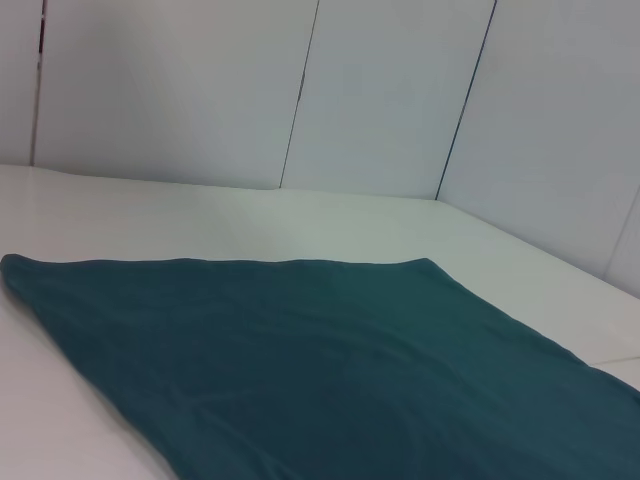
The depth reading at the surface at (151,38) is 86.7 cm.
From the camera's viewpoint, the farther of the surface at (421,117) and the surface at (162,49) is the surface at (421,117).
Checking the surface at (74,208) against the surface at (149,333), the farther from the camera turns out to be the surface at (74,208).
